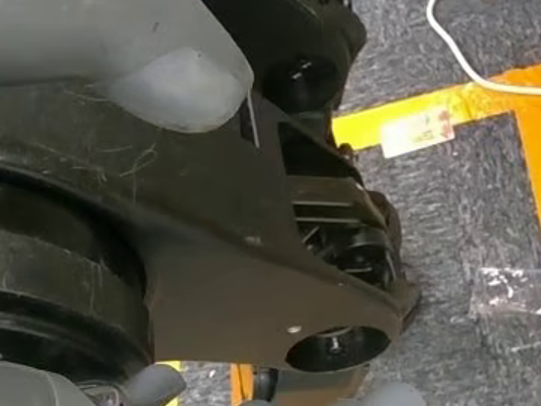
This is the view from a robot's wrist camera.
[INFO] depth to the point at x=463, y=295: 25.3 in
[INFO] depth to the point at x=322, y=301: 9.2 in
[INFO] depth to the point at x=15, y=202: 5.9 in
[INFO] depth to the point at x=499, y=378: 23.0 in
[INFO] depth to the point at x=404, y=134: 30.9 in
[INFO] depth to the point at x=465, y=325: 24.6 in
